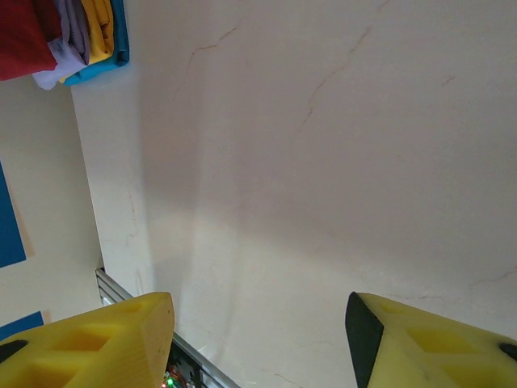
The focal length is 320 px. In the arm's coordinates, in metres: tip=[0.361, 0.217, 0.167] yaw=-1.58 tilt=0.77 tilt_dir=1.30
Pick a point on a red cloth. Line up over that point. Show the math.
Red cloth: at (26, 54)
Going straight down, the gripper lands at: (426, 198)
Error right in the image ≈ -0.405 m
Error up in the image ≈ 0.111 m
Image right, in the arm's axes = (cos(yaw), sin(yaw)) = (cos(-1.58), sin(-1.58)) = (-0.009, -1.000)
Image up, in the arm's axes = (-sin(yaw), cos(yaw)) = (1.000, -0.009)
Move = error right × image right + error up × image up = -0.405 × (-0.009, -1.000) + 0.111 × (1.000, -0.009) = (0.115, 0.404) m
Target = tip + move = (0.361, 0.217) + (0.115, 0.404) = (0.476, 0.621) m
Length of the move = √(0.115² + 0.404²) = 0.420 m
Already lined up (within 0.02 m)? 0.420 ≥ 0.02, so no
